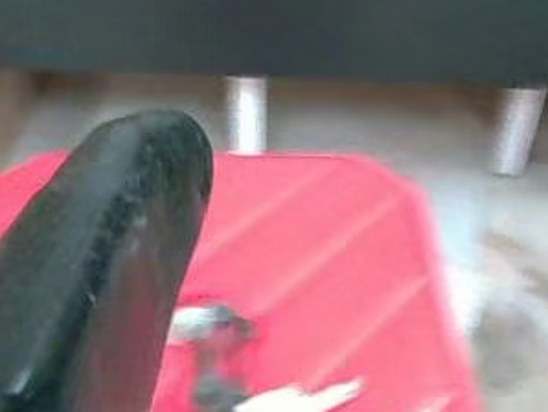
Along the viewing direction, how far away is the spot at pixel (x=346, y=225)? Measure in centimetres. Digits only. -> 41.4
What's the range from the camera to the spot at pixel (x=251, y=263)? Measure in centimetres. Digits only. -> 39.0
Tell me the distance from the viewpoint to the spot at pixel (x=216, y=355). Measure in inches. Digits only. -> 13.4
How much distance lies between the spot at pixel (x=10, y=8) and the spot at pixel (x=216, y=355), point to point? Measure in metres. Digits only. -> 0.647
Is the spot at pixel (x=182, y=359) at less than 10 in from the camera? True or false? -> false
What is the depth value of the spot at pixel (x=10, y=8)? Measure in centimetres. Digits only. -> 84.8
